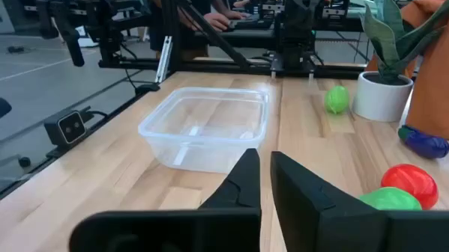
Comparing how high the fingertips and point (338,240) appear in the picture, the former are higher.
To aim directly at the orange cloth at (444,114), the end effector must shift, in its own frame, down.
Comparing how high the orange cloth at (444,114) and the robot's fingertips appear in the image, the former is higher.
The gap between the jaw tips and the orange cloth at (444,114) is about 40.5 centimetres.
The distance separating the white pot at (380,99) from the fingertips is 43.6 centimetres.
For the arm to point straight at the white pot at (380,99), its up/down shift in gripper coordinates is 6.8 centimetres down.
